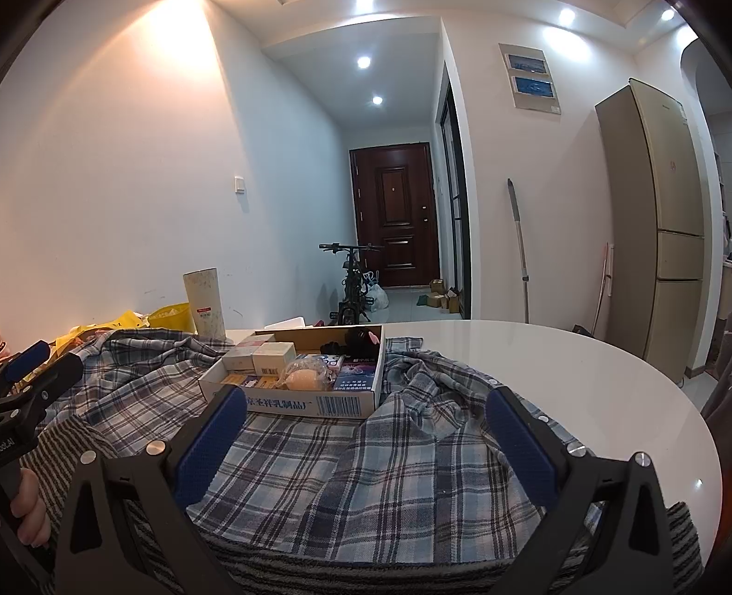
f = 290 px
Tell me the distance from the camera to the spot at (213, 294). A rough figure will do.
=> about 57 cm
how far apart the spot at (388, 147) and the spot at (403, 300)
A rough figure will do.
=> about 232 cm
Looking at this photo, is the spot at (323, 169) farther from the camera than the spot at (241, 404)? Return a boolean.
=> true
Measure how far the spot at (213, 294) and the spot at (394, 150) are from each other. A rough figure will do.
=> about 404 cm
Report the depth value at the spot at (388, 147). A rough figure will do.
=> about 387 cm
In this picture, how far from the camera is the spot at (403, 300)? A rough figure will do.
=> about 364 cm
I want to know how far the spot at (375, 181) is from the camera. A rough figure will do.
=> about 403 cm
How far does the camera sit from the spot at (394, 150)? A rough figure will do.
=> about 387 cm
